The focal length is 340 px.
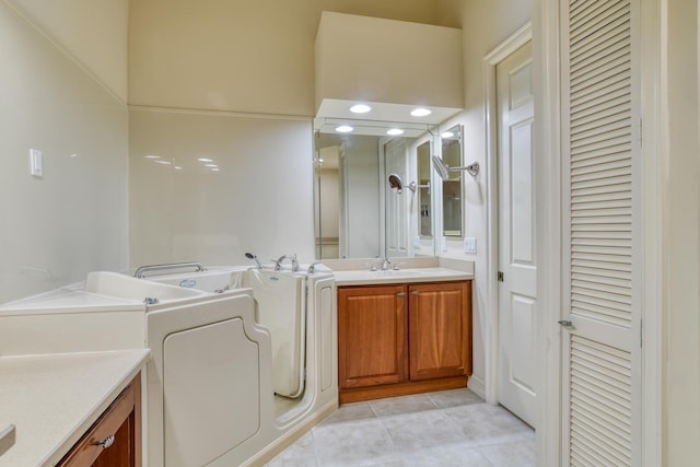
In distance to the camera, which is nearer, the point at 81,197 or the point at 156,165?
the point at 81,197

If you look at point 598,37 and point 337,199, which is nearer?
point 598,37

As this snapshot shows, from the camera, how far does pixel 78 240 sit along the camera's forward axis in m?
1.80

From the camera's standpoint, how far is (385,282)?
2361 mm

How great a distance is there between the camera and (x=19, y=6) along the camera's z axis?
141 centimetres

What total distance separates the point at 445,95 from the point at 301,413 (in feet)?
7.74

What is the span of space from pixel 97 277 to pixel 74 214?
40 centimetres

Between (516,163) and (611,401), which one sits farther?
(516,163)

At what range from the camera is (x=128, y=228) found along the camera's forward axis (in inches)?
96.7

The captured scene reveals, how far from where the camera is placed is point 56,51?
1.64 metres

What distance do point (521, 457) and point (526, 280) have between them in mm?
932

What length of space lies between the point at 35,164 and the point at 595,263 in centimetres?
224

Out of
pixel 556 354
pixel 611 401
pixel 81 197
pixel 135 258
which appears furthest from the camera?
pixel 135 258

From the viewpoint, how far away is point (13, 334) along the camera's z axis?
1.18 meters

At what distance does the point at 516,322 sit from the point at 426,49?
1.99 metres

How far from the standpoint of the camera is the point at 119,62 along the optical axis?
2332mm

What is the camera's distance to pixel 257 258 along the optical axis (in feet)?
8.31

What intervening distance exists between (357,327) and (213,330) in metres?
1.08

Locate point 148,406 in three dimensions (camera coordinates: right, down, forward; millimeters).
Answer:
(-728, 623, 1240)

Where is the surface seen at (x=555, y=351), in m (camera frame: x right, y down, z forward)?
(0.77, 0.45, 1.30)

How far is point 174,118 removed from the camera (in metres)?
2.54

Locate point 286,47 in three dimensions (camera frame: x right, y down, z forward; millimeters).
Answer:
(-508, -1476, 2729)

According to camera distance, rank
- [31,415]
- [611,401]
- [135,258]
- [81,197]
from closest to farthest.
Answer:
[31,415], [611,401], [81,197], [135,258]
